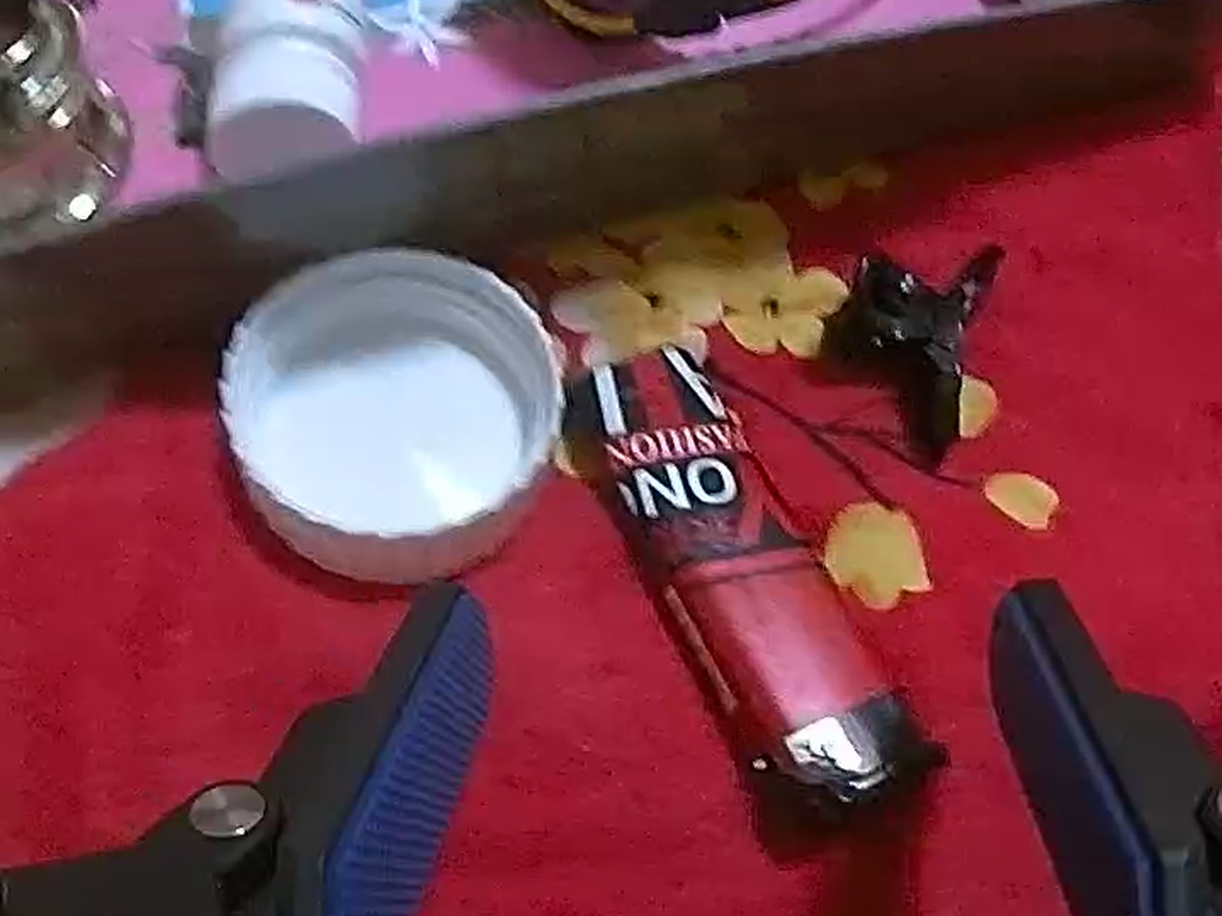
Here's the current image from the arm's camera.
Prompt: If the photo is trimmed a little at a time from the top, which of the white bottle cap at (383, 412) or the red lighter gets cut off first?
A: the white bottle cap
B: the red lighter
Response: A

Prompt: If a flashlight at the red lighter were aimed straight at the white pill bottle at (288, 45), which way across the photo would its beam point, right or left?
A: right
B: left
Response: B

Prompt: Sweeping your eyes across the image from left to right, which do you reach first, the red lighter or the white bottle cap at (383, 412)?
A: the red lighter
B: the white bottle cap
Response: B

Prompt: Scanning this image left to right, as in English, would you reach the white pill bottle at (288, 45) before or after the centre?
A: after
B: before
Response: B

